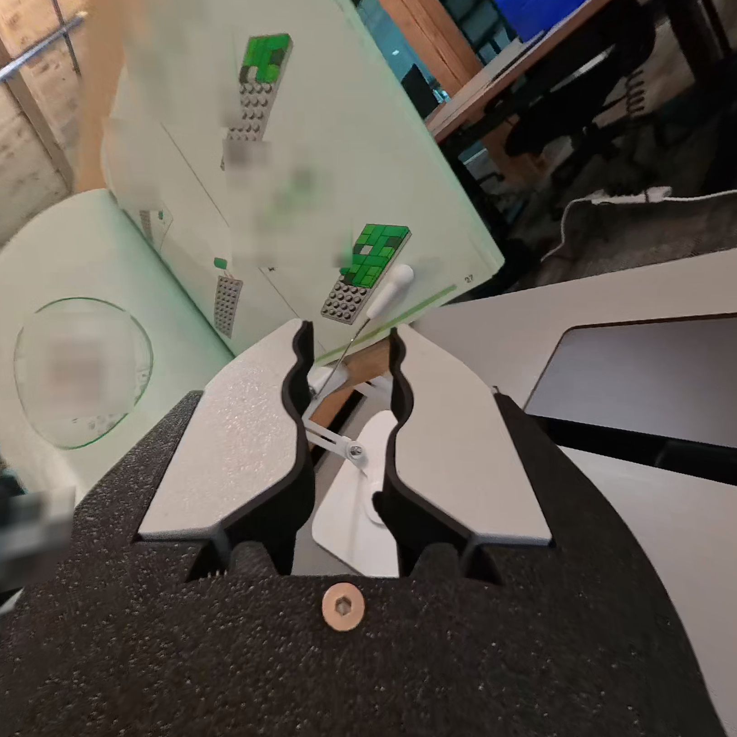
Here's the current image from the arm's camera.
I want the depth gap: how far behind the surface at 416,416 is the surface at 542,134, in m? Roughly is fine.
About 1.6 meters.
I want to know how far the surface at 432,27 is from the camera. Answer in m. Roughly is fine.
About 2.0 meters.
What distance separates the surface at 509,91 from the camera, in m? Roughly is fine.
About 1.5 meters.
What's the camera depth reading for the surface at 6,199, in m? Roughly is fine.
About 3.7 meters.
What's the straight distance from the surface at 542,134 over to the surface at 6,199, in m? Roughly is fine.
About 5.3 meters.
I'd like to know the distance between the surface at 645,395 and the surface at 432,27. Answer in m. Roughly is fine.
About 2.6 meters.
